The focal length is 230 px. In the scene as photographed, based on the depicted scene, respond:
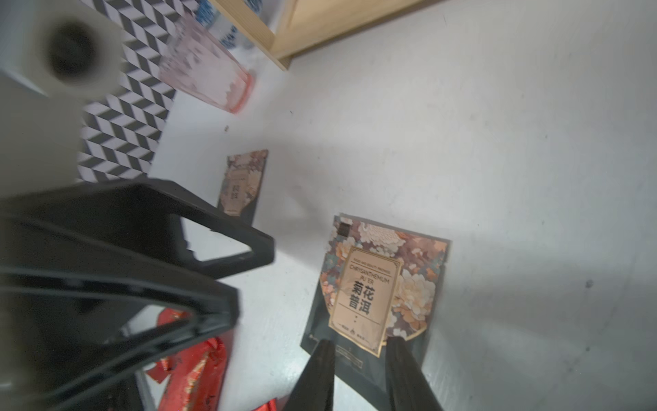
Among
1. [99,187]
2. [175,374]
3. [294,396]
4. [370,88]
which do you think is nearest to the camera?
[294,396]

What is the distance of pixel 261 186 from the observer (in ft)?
0.733

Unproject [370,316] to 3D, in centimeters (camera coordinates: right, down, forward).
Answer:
(1.7, 5.6, 13.5)

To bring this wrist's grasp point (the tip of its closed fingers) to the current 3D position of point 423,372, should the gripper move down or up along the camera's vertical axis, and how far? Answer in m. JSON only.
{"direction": "down", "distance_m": 0.023}

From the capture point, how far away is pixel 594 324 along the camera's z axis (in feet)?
0.281

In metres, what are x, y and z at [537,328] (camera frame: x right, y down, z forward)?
(0.080, 0.044, 0.094)

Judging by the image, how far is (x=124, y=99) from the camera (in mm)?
496

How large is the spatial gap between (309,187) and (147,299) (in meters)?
0.120

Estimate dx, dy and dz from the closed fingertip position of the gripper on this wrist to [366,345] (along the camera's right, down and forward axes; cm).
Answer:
(1.3, 2.0, 3.7)

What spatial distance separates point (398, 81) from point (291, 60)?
0.139 meters

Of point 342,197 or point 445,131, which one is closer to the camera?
point 445,131

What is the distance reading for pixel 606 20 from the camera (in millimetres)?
102

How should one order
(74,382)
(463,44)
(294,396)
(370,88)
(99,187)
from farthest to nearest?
(370,88), (463,44), (99,187), (74,382), (294,396)

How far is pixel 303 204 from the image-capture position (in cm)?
18.5

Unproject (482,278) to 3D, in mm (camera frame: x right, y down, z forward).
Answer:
(66, 29, 108)

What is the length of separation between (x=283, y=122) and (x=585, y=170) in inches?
8.50

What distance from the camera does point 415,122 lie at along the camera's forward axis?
14.4cm

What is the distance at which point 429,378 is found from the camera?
0.366 feet

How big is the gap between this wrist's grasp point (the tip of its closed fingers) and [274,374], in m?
0.030

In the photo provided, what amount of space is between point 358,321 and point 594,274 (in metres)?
0.108

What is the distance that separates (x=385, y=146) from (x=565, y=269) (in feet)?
0.349

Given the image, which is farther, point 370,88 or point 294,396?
point 370,88

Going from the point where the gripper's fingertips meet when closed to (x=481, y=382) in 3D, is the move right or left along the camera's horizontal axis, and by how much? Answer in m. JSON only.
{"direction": "right", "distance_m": 0.060}

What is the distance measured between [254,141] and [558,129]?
9.58 inches

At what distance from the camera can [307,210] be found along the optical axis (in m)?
0.181

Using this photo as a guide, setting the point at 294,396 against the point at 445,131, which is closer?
the point at 294,396

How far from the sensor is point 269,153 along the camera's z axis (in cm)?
22.7
